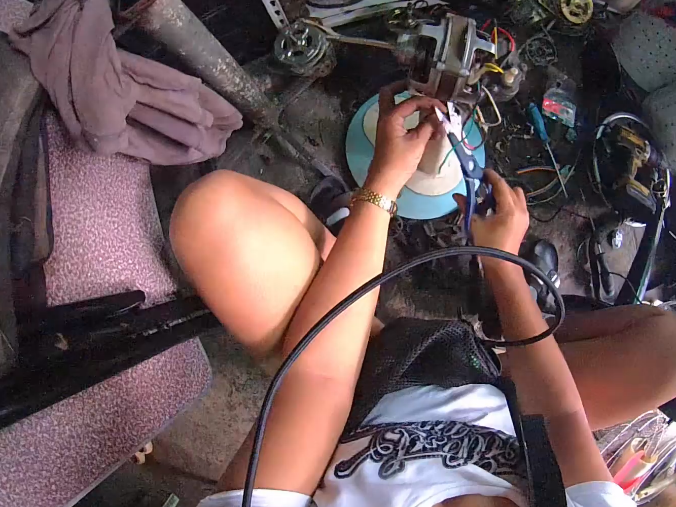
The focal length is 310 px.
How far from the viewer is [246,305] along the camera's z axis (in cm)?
29.8

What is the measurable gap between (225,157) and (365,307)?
0.59 metres

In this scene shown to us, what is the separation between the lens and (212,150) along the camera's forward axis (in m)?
0.47

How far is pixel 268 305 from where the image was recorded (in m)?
0.30

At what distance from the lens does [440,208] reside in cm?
62.7

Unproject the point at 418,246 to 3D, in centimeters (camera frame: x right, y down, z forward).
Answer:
(17.0, -1.4, 65.0)

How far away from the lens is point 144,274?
0.35 metres

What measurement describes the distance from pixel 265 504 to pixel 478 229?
38.9cm

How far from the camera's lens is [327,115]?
0.71m

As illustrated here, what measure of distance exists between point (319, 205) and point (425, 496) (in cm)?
61.4

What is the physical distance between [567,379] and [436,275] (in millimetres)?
419

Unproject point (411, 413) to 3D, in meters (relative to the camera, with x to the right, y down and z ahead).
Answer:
(0.074, 0.168, 0.291)

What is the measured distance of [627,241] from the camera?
0.59 metres

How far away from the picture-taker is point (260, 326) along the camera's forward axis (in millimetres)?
305

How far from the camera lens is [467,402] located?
29.6 cm

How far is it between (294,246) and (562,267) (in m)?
0.68

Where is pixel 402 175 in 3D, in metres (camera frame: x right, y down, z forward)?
(0.073, -0.090, 0.347)

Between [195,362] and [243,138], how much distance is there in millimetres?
540
